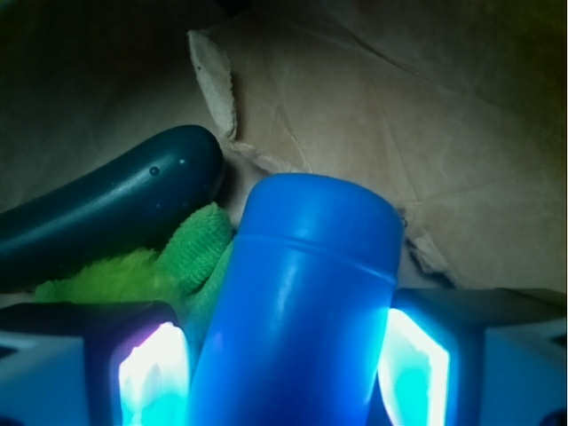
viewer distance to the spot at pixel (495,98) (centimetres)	7.6
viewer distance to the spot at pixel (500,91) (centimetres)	7.5
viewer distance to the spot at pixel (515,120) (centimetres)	7.5
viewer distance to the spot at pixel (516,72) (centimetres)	7.2
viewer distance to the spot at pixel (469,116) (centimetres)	7.7
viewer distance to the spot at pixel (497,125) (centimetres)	7.5
